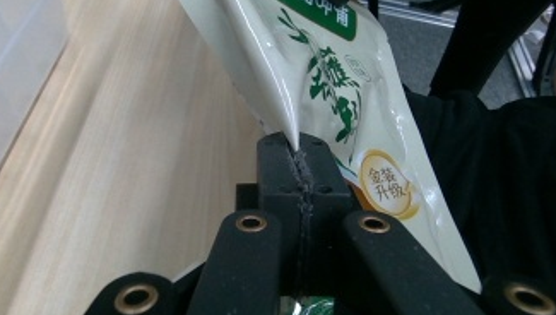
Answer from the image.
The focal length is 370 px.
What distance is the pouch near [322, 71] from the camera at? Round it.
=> around 13 centimetres
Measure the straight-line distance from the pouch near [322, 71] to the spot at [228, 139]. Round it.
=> around 10 centimetres
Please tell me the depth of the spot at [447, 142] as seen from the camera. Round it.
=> around 32 centimetres
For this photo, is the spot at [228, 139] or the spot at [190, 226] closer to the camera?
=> the spot at [190, 226]
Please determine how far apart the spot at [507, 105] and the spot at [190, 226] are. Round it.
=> around 32 centimetres
